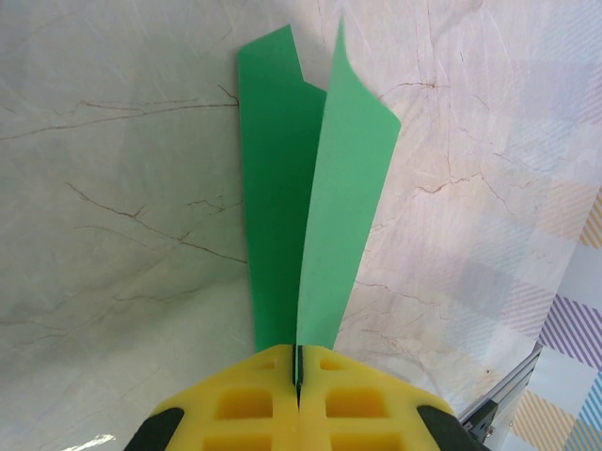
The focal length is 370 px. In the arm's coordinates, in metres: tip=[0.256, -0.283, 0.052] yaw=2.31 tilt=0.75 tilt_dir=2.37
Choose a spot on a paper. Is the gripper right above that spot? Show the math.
Paper: pixel (304, 256)
Going straight down, the gripper lands at: (220, 305)
Error right in the picture ≈ 0.026 m
Error up in the picture ≈ 0.013 m
Picture right, in the arm's axes = (cos(yaw), sin(yaw)) = (cos(2.31), sin(2.31)) = (-0.674, 0.739)
Picture up, in the arm's axes = (-sin(yaw), cos(yaw)) = (-0.739, -0.674)
Move = error right * picture right + error up * picture up = 0.026 * (-0.674, 0.739) + 0.013 * (-0.739, -0.674) = (-0.027, 0.010) m
Goal = tip + move = (0.256, -0.283) + (-0.027, 0.010) = (0.229, -0.273) m
Length of the move = sqrt((-0.027)^2 + 0.010^2) = 0.029 m
Lined up (within 0.02 m)? 0.029 >= 0.02, so no
